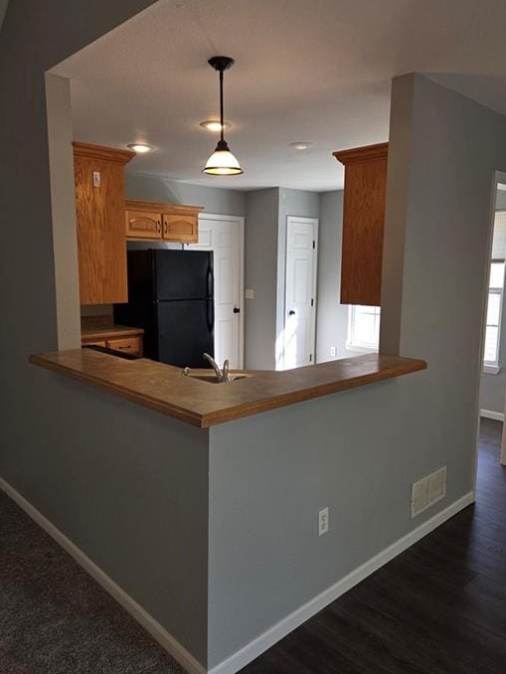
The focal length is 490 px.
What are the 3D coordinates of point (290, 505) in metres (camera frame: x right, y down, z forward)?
(0.15, 0.65, 1.90)

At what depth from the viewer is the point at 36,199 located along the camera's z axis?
8.00 feet

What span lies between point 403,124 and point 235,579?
204cm

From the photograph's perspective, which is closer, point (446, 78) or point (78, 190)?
point (446, 78)

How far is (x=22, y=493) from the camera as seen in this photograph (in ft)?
9.67

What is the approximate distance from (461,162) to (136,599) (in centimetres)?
260

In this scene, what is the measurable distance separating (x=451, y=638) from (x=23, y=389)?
2419 millimetres

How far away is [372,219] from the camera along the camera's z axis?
275 cm

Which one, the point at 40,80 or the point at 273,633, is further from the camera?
the point at 40,80

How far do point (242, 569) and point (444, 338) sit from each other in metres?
1.62

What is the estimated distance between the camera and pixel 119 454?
200cm

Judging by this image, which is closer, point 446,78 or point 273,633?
point 273,633

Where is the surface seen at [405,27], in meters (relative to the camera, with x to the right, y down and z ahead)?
(0.54, -1.11, 1.74)

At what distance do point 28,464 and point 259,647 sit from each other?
169 centimetres

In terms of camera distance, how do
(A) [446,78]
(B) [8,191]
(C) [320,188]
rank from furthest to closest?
(C) [320,188] → (B) [8,191] → (A) [446,78]

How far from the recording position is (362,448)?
7.22 feet

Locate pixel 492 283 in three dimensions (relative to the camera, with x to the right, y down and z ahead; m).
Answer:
(2.33, -0.52, 4.76)

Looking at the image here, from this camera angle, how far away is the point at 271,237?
5836 mm

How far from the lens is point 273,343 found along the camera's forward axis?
5.96 m

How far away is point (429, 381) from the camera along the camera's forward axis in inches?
102

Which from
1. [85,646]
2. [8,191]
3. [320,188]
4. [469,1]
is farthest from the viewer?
[320,188]

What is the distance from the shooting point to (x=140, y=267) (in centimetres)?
440

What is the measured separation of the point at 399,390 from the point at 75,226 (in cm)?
177
